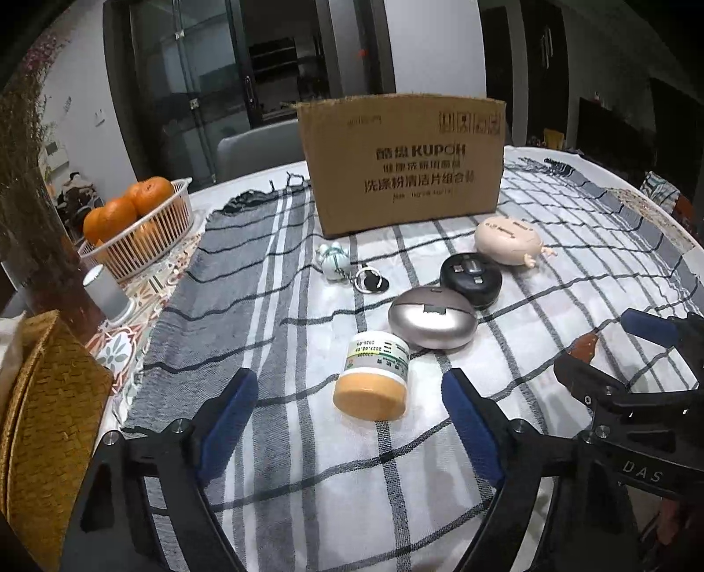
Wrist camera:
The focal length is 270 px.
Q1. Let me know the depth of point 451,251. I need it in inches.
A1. From the lens, point 451,251 is about 10.3 in away.

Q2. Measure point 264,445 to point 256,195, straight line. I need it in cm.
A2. A string stretched from point 264,445 to point 256,195 would measure 42.3 cm.

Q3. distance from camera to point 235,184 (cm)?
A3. Point 235,184 sits 56.5 cm from the camera.

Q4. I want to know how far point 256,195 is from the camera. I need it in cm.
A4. From where the picture was taken, point 256,195 is about 44.2 cm away.

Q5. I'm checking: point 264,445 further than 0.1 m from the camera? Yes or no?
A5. yes

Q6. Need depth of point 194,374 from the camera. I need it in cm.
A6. The camera sees point 194,374 at a depth of 18.7 cm.

